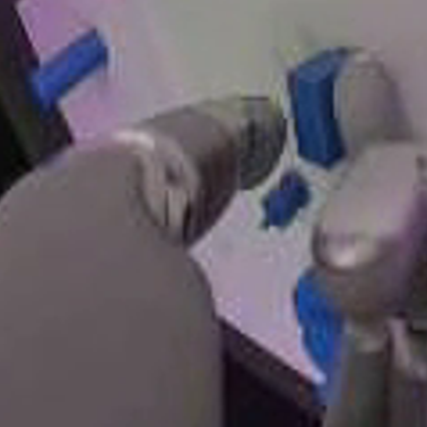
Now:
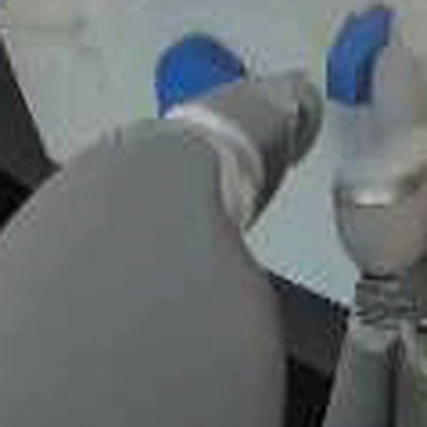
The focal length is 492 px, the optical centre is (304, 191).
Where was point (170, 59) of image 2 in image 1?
[315, 287]
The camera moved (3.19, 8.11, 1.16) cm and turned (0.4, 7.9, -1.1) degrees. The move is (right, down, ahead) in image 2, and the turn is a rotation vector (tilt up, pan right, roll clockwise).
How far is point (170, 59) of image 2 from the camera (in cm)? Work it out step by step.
In image 1: (315, 287)
Lens distortion: too large to triangulate
Depth: about 20.4 cm
